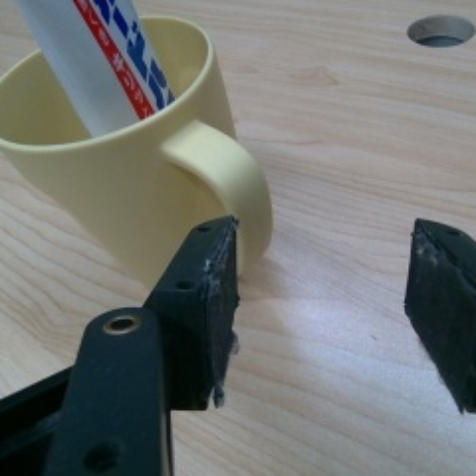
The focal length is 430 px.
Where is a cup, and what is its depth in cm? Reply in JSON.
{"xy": [141, 181], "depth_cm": 14.3}
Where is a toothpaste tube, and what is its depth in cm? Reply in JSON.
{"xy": [90, 34], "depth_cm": 12.4}
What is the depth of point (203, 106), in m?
0.14
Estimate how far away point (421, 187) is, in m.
0.23
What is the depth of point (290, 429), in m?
0.17
